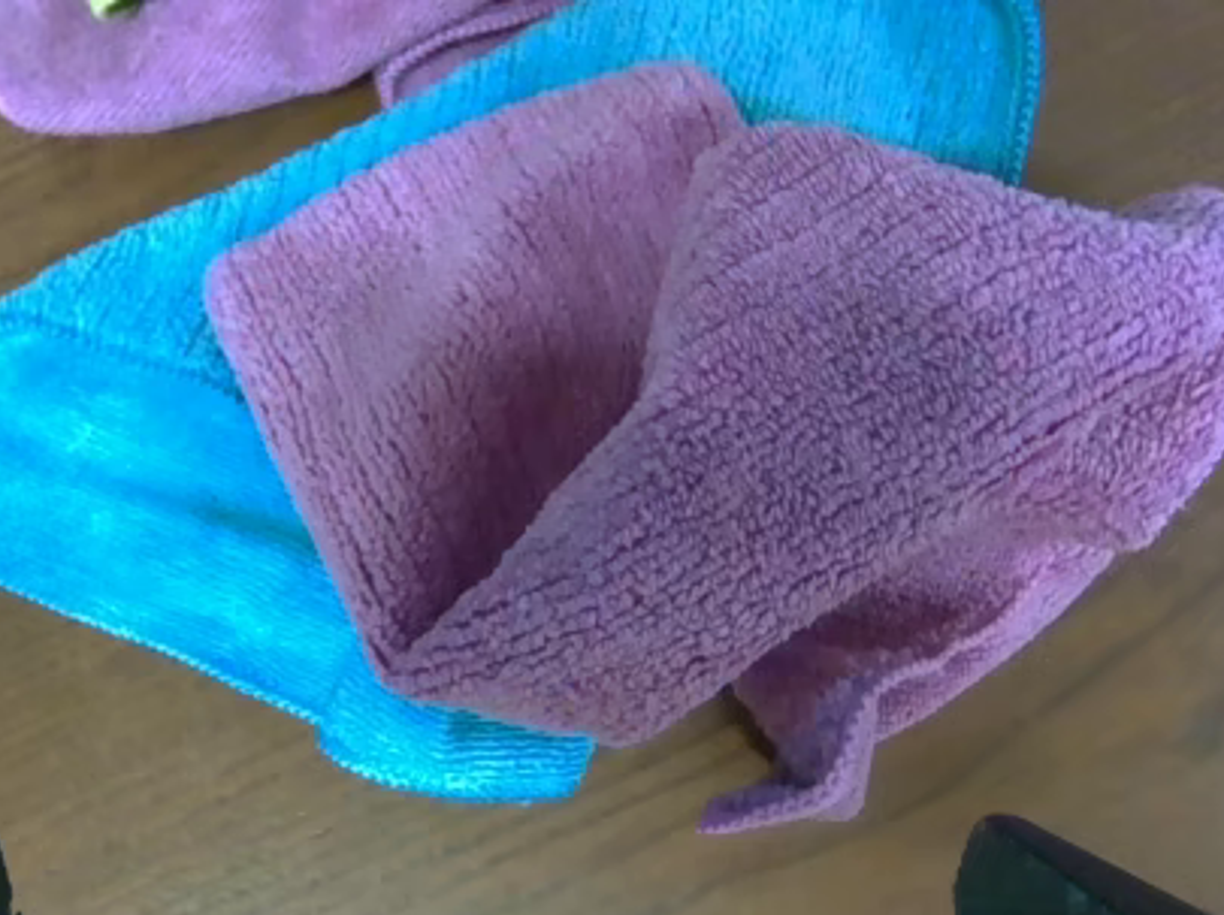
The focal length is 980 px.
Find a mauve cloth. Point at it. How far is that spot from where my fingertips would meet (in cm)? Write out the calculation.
Where the fingertips would meet: at (466, 899), depth: about 9.5 cm
Mauve cloth: at (741, 421), depth: about 14.9 cm
Ahead = object depth - fingertip depth = 14.9 - 9.5 = 5.4 cm
Right of the fingertips: about 4.2 cm
Down from the fingertips: about -5.3 cm
Straight-line distance = sqrt(ahead^2 + right^2 + down^2) = sqrt(5.4^2 + 4.2^2 + (-5.3)^2) = 8.7 cm
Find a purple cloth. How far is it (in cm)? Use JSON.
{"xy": [191, 61], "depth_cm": 24.8}
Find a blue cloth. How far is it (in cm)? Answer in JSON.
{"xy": [77, 472], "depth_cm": 24.1}
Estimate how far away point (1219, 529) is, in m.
0.219
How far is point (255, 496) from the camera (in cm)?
23.5
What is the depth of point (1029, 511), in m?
0.163
